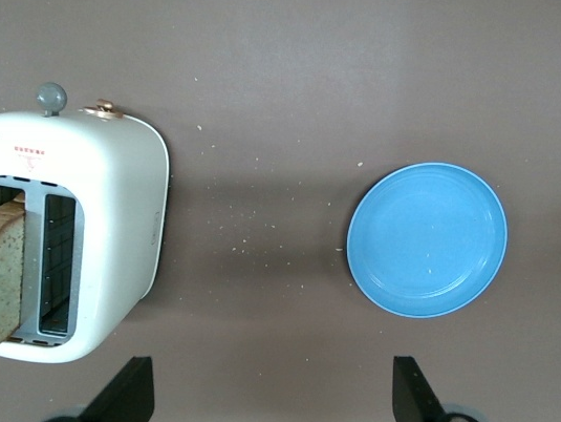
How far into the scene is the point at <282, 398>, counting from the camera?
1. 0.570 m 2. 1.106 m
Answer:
1
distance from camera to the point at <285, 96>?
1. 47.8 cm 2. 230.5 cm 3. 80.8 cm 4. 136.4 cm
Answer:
1
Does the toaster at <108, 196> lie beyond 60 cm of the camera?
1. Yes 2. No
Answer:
2
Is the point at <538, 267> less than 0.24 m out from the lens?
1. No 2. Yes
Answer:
1
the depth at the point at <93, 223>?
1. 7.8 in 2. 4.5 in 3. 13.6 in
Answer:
3
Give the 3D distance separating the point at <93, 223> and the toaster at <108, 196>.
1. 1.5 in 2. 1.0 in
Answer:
2
